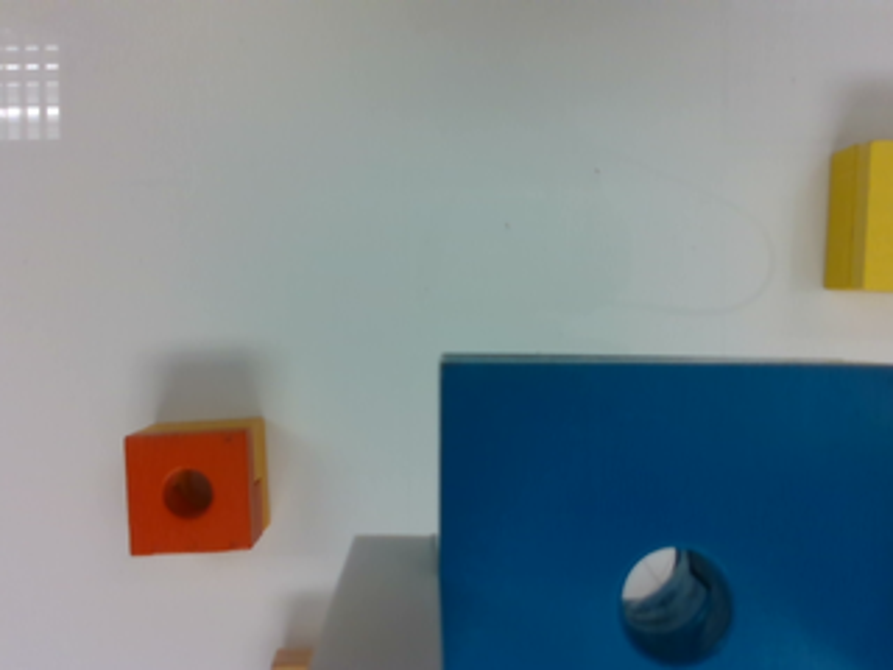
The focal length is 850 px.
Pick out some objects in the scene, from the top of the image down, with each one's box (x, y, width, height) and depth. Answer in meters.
yellow block: [826, 142, 67, 148], 0.288 m
yellow block: [140, 416, 131, 112], 0.299 m
orange block with hole: [126, 419, 145, 137], 0.299 m

